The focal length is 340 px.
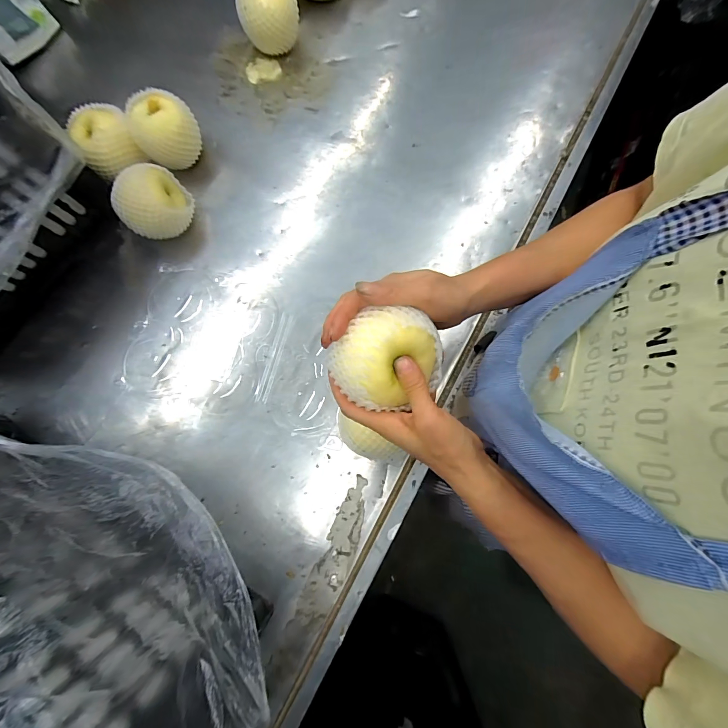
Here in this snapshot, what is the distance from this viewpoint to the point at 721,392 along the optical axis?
151 mm

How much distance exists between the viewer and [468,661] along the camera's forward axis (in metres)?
1.190

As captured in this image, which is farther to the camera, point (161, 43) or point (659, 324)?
point (161, 43)

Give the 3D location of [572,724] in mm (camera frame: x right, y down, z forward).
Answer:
(678, 1172, 1123)

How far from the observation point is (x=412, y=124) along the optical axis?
58.9 centimetres

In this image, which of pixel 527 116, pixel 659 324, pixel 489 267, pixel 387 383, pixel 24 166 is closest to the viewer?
pixel 659 324

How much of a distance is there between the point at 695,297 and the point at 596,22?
739 millimetres

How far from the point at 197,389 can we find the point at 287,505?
8.37 inches

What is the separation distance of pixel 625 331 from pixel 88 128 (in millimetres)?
711

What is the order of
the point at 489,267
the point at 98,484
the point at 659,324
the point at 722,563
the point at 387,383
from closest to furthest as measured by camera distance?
the point at 722,563 → the point at 659,324 → the point at 387,383 → the point at 489,267 → the point at 98,484

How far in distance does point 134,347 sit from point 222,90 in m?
0.469

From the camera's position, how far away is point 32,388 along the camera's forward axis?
1.764 ft

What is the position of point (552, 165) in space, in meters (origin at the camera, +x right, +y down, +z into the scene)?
(0.303, -0.320, 0.550)

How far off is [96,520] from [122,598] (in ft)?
0.269

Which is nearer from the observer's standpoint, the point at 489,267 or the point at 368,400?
the point at 368,400

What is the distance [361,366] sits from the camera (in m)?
0.265

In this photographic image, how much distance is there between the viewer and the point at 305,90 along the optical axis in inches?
23.56

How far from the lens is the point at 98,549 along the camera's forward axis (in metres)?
0.310

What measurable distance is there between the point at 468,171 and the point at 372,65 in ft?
0.903

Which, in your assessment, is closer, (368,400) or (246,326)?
(368,400)

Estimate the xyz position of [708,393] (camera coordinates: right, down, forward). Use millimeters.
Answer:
(156, 14, 155)

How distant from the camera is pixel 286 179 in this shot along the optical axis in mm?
572

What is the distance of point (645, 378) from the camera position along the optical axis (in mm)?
185
